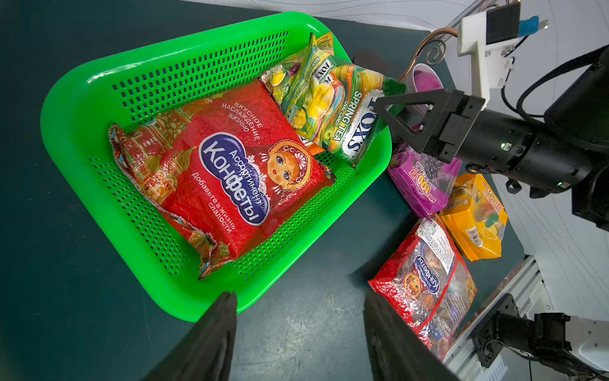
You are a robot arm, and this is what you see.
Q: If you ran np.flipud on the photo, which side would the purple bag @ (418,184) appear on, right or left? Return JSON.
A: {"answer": "right"}
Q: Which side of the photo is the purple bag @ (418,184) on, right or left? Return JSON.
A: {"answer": "right"}
